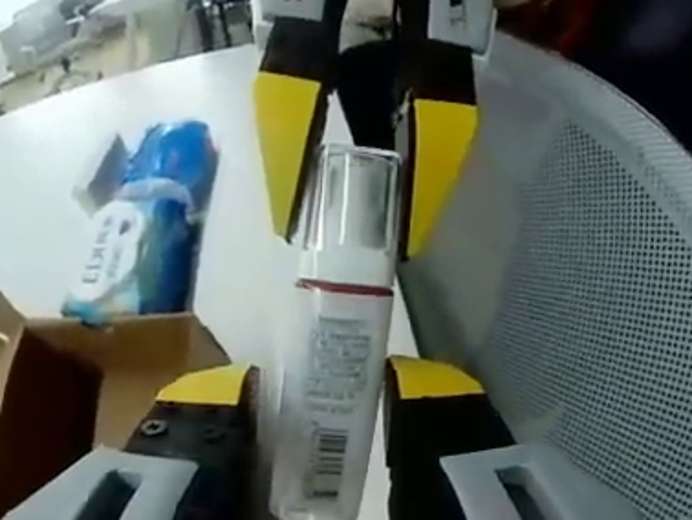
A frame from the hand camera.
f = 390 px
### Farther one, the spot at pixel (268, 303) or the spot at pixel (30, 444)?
the spot at pixel (268, 303)

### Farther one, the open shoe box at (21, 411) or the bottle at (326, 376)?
the open shoe box

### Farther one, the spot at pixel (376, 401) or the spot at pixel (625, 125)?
the spot at pixel (625, 125)

